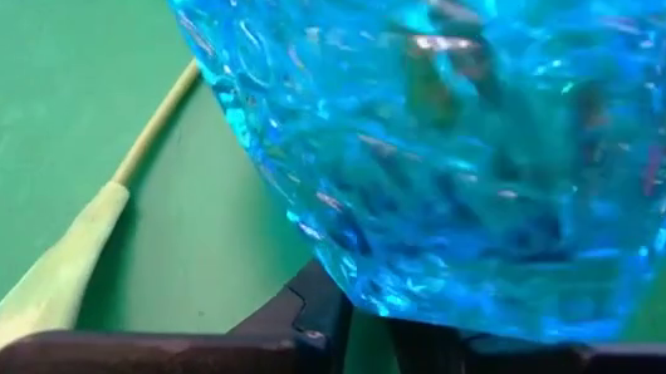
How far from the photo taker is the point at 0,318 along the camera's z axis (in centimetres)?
9.4

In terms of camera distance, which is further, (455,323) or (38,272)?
(38,272)

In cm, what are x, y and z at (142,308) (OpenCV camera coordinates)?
(-4.9, 3.1, 10.2)

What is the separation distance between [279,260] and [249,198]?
0.81 inches

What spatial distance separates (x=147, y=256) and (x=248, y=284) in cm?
2.8

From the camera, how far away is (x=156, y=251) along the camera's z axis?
10.8cm

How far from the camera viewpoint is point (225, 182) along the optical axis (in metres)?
0.120

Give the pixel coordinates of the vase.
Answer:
(455, 132)

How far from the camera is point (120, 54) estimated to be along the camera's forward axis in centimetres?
14.1

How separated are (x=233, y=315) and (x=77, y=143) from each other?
0.072 metres

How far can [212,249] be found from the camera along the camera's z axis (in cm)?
11.0

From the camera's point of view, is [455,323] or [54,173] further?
[54,173]

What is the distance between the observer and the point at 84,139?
122 millimetres

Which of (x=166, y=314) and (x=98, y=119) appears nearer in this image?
(x=166, y=314)

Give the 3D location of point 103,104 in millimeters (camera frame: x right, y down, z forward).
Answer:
(-75, -27, 130)

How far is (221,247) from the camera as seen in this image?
4.37 inches

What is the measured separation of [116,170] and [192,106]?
0.104 feet

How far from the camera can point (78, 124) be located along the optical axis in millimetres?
125
